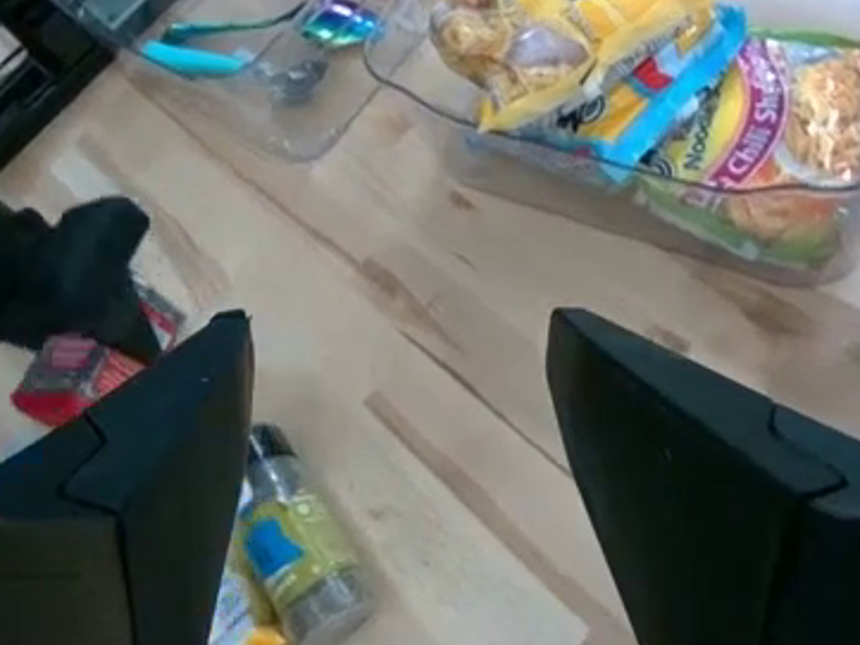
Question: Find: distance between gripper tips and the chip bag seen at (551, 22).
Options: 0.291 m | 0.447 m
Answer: 0.291 m

